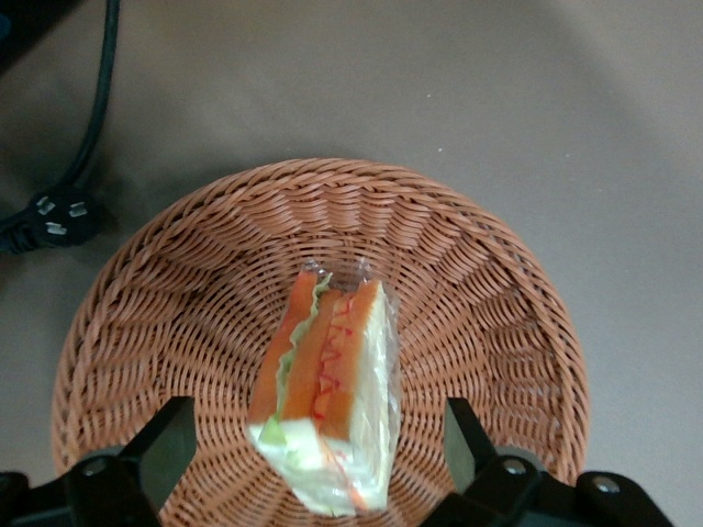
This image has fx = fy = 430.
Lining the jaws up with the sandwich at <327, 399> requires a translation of 0.002 meters to the right and 0.004 meters up.
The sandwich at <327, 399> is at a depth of 0.160 meters.
